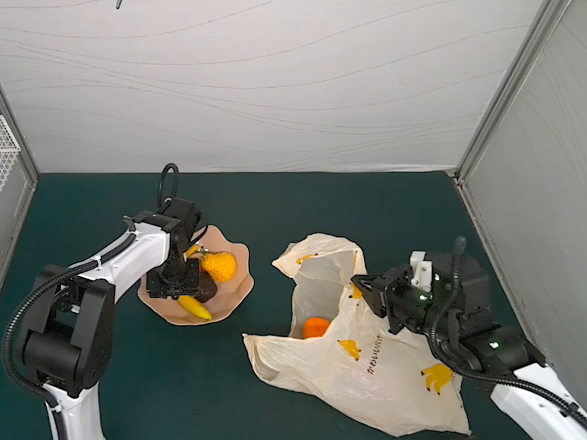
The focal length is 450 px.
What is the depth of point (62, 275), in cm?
50.9
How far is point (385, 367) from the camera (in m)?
0.72
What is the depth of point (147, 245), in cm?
64.6
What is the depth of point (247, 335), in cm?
79.0
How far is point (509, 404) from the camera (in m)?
0.53
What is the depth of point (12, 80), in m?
1.05
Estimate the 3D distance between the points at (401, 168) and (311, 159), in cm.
26.9
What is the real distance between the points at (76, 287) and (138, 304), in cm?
39.5
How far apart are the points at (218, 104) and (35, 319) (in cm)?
73.5
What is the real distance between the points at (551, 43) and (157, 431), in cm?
110.6
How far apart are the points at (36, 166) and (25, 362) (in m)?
0.84
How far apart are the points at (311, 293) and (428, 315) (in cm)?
35.6
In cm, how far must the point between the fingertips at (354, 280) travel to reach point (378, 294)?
10.0
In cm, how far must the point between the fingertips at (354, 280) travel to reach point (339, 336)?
11.1
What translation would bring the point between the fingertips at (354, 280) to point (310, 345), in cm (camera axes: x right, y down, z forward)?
-8.9, 9.0, -7.4
